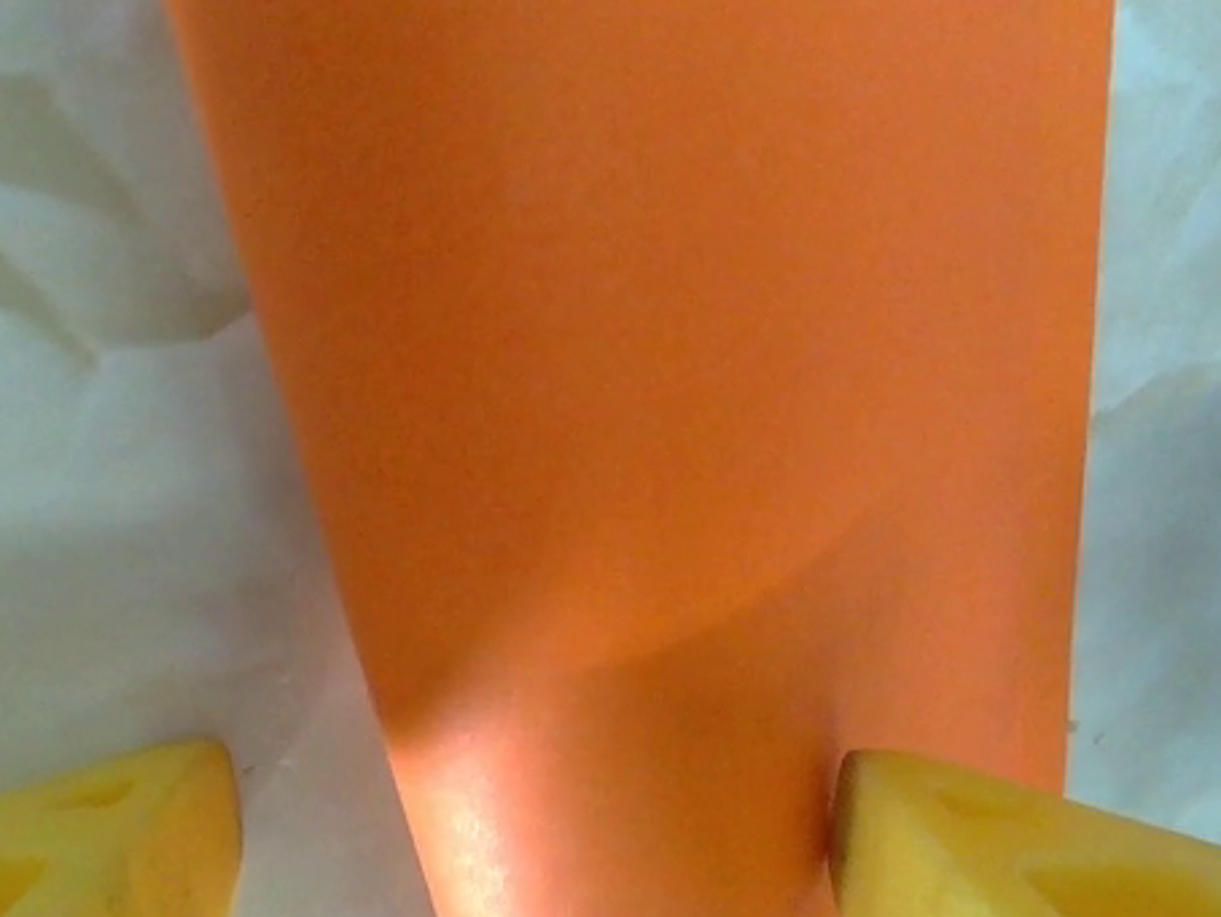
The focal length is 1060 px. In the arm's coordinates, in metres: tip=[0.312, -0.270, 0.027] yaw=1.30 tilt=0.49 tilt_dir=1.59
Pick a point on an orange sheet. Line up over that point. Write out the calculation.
Orange sheet: at (657, 100)
Where the gripper would land: (516, 771)
Gap right in the picture: about 0.013 m
Gap up in the picture: about 0.060 m
Picture right, in the arm's axes = (cos(yaw), sin(yaw)) = (cos(1.30), sin(1.30)) = (0.267, 0.964)
Picture up, in the arm's axes = (-sin(yaw), cos(yaw)) = (-0.964, 0.267)
Move = gap right * picture right + gap up * picture up = 0.013 * (0.267, 0.964) + 0.060 * (-0.964, 0.267) = (-0.054, 0.029) m
Goal = tip + move = (0.312, -0.270) + (-0.054, 0.029) = (0.258, -0.241) m
Distance to move = sqrt((-0.054)^2 + 0.029^2) = 0.061 m
Lined up to begin with (within 0.02 m)? 0.061 >= 0.02, so no
